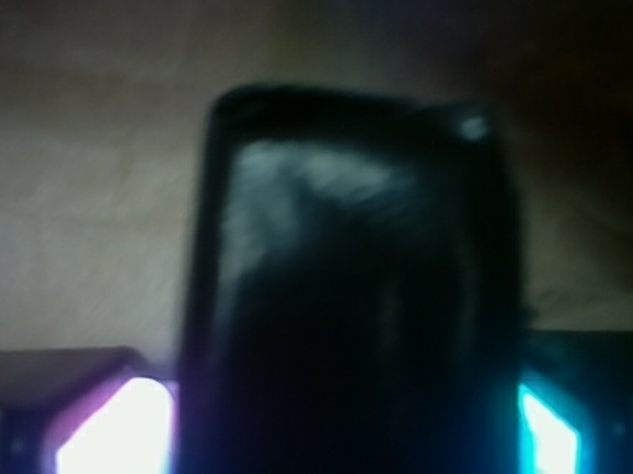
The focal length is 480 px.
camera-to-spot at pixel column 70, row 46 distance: 6 cm
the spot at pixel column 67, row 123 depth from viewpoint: 7 cm
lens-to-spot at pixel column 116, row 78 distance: 7 cm
